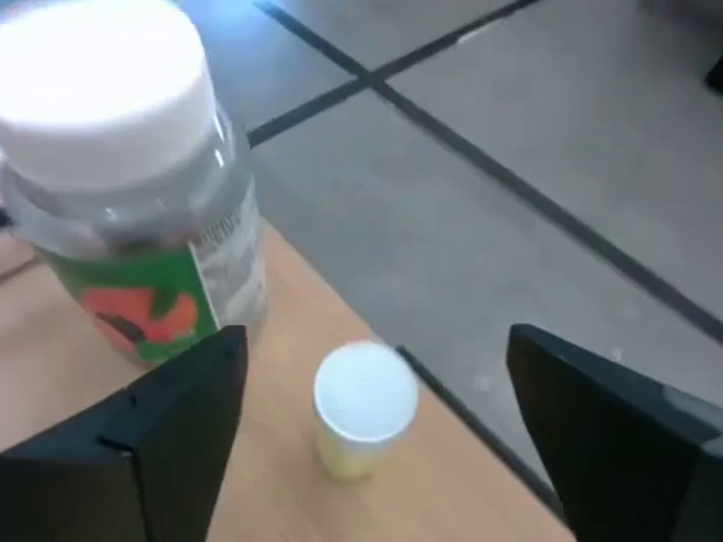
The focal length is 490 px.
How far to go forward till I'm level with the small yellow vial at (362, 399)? 6 mm more.
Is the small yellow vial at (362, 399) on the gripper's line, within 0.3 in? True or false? false
